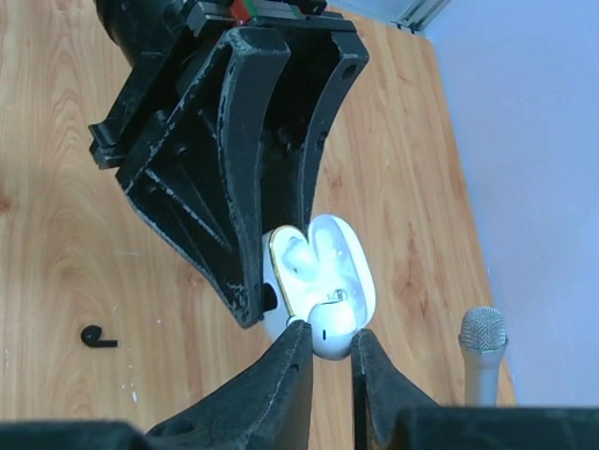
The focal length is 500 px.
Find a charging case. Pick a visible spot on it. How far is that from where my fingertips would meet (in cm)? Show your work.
Where the fingertips would meet: pixel (332, 335), depth ≈ 14.9 cm
Charging case: pixel (318, 269), depth ≈ 21.8 cm
Forward = object depth - fingertip depth = 21.8 - 14.9 = 6.9 cm
Right of the fingertips ≈ -0.9 cm
Down from the fingertips ≈ -2.1 cm
Straight-line distance = √(forward² + right² + down²) = √(6.9² + (-0.9)² + (-2.1)²) = 7.3 cm
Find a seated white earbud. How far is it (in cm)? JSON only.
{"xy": [330, 319], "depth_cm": 21.7}
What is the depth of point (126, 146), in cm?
20.3
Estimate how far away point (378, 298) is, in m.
0.61
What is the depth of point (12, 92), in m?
0.45
